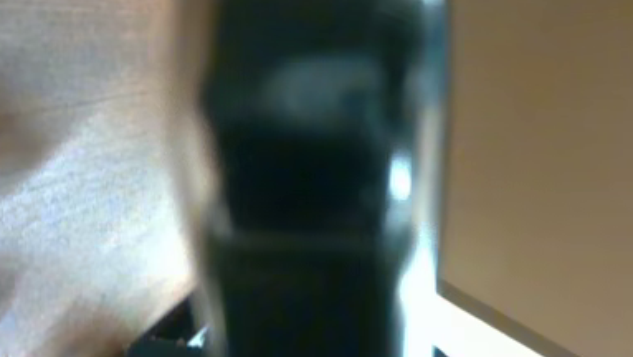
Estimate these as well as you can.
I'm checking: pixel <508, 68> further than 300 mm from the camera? Yes
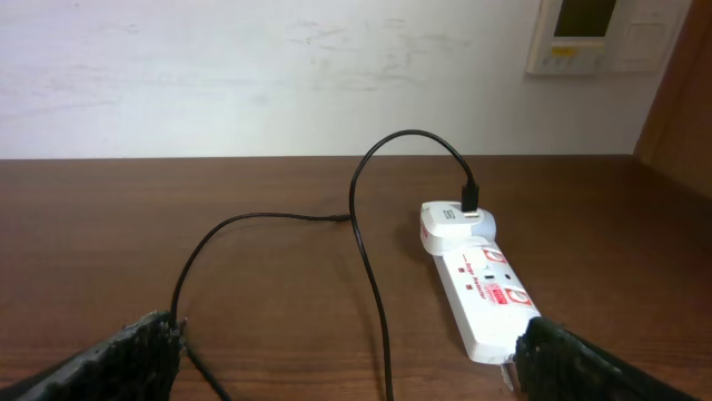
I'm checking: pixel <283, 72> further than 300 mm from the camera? Yes
